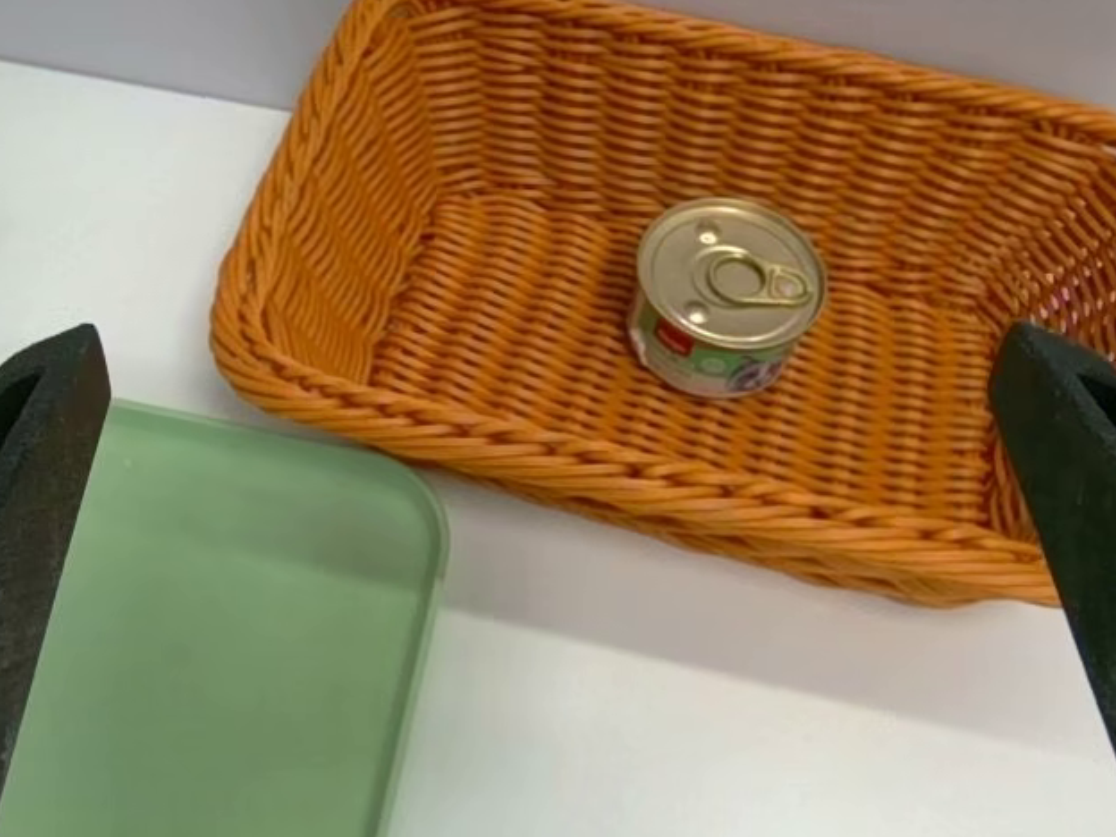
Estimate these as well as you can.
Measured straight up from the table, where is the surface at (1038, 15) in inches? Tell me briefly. Its height is 4.3 inches.
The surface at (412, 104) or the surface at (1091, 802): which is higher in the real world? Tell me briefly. It's the surface at (412, 104).
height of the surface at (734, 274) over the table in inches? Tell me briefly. It's 1.8 inches up.
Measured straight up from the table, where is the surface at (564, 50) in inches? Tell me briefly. Its height is 2.9 inches.
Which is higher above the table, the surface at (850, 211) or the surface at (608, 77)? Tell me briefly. The surface at (608, 77) is higher.
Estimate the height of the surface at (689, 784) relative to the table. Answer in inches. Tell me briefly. It's 0.0 inches up.
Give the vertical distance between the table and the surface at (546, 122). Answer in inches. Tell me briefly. It's 1.8 inches up.
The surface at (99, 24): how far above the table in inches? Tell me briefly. It's 1.2 inches up.
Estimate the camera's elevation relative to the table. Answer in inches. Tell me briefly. The camera is at 14.1 inches.
